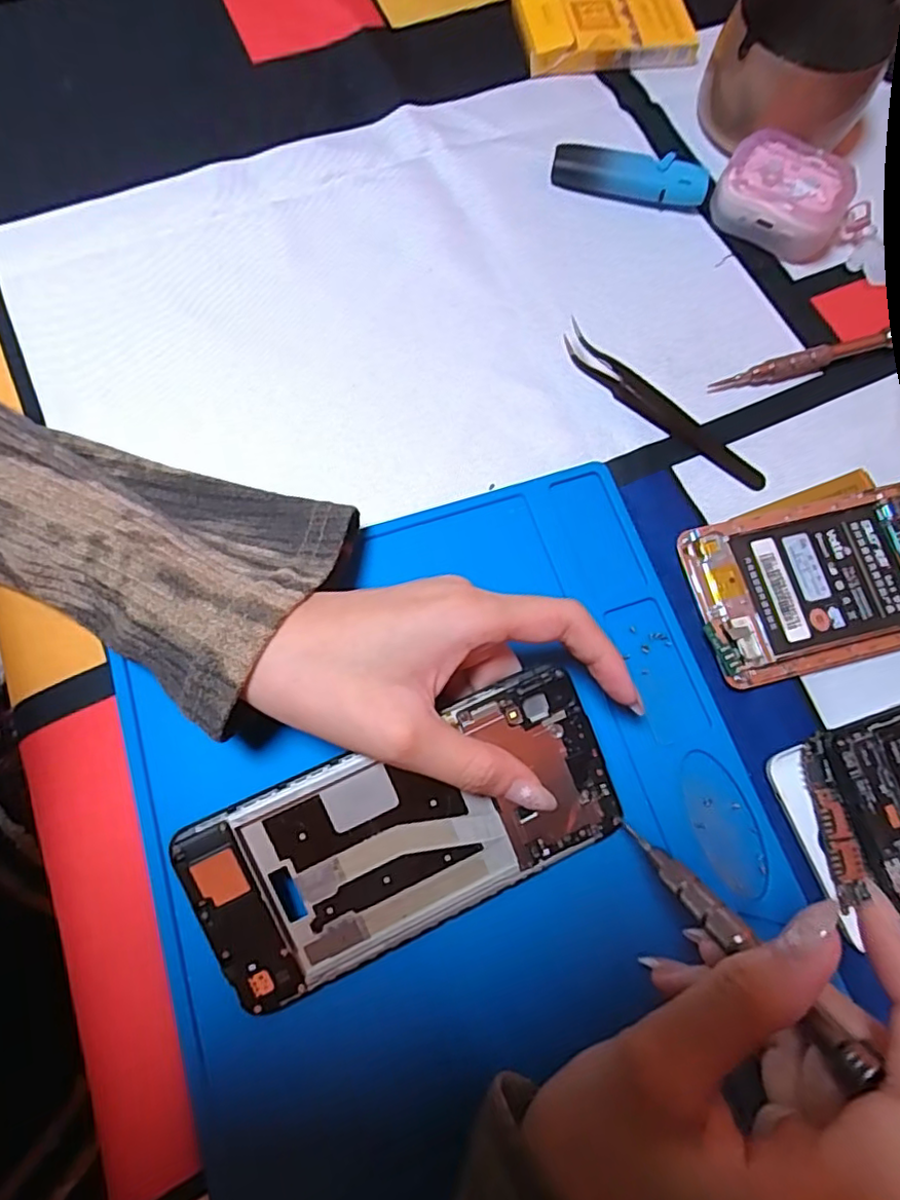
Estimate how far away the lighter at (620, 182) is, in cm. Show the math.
Edges: (551, 170), (710, 186)
Real size across the line of sight ≈ 8.7 cm
Size in pixels = √((710 - 551)² + (186 - 170)²) = 160 px
Focal length ≈ 620 px
Distance from the camera = focal length · real size / size in pixels = 620 · 8.7 / 160 = 33.7 cm
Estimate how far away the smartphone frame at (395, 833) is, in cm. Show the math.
Edges: (204, 936), (601, 748)
Real size across the line of sight ≈ 15.7 cm
Size in pixels = √((601 - 204)² + (936 - 748)²) = 439 px
Distance from the camera = focal length · real size / size in pixels = 620 · 15.7 / 439 = 22.2 cm
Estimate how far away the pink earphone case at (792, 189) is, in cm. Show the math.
Edges: (720, 175), (843, 227)
Real size across the line of sight ≈ 7.0 cm
Size in pixels = √((843 - 720)² + (227 - 175)²) = 134 px
Distance from the camera = focal length · real size / size in pixels = 620 · 7.0 / 134 = 32.4 cm
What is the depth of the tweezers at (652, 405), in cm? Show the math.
Edges: (565, 336), (756, 490)
Real size across the line of sight ≈ 11.6 cm
Size in pixels = √((756 - 565)² + (490 - 336)²) = 245 px
Distance from the camera = focal length · real size / size in pixels = 620 · 11.6 / 245 = 29.4 cm
